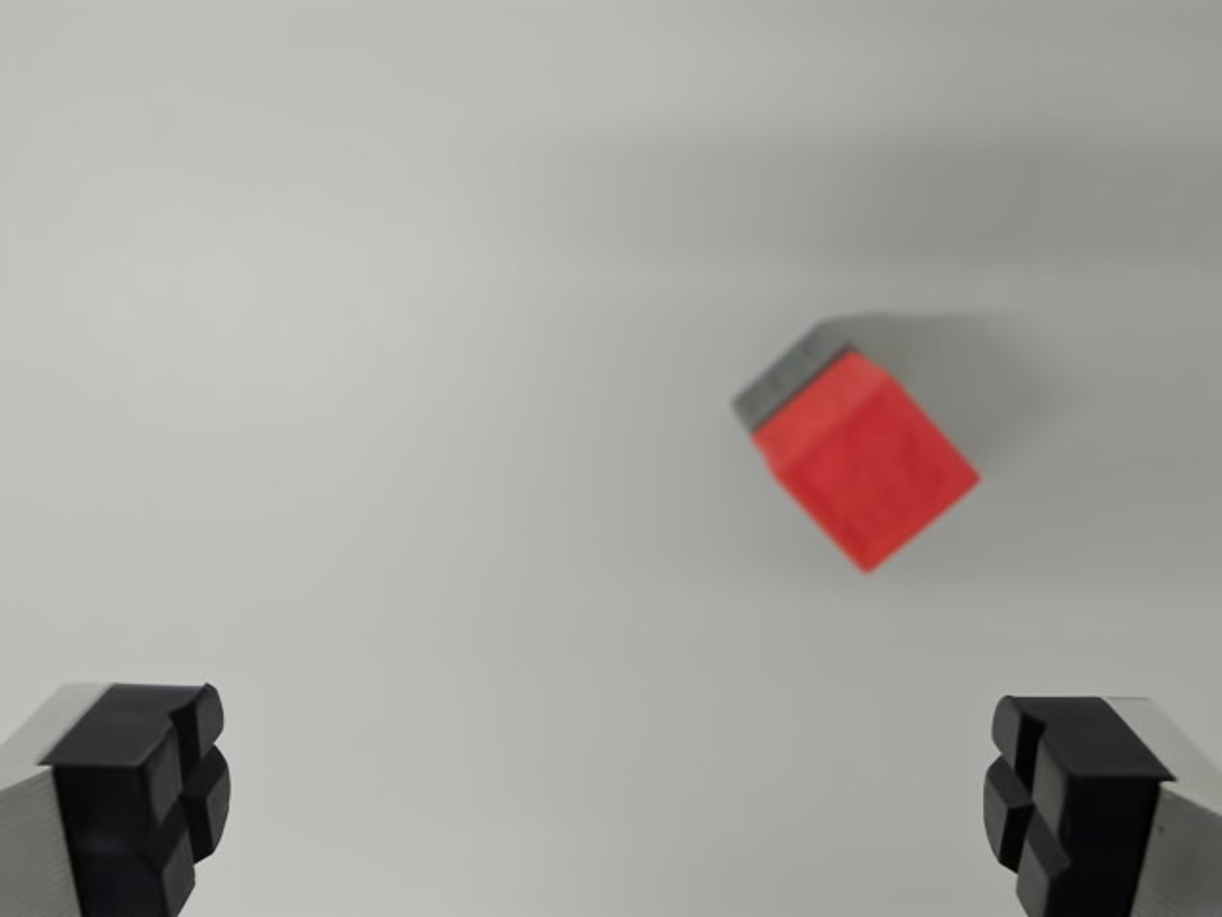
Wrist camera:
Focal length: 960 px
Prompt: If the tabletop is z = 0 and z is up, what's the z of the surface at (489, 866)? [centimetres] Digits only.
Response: 0.0

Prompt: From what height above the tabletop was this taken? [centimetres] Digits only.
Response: 43.7

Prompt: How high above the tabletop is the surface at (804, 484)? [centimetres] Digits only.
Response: 10.2

